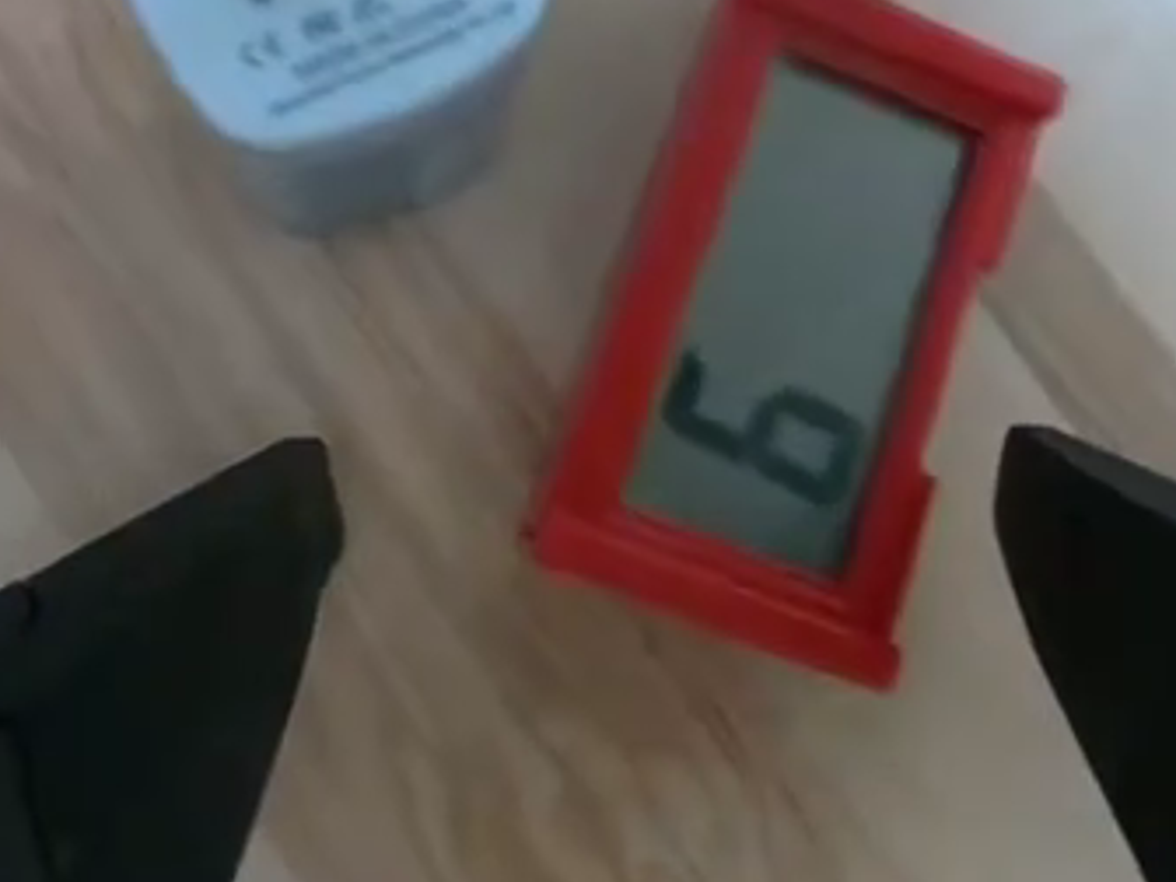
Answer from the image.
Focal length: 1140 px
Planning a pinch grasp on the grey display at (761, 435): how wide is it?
The physical width of the grey display at (761, 435) comes out to 0.021 metres.
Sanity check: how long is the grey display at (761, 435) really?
The overall length of the grey display at (761, 435) works out to 0.045 metres.
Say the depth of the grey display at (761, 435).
The distance from the camera to the grey display at (761, 435) is 0.105 metres.
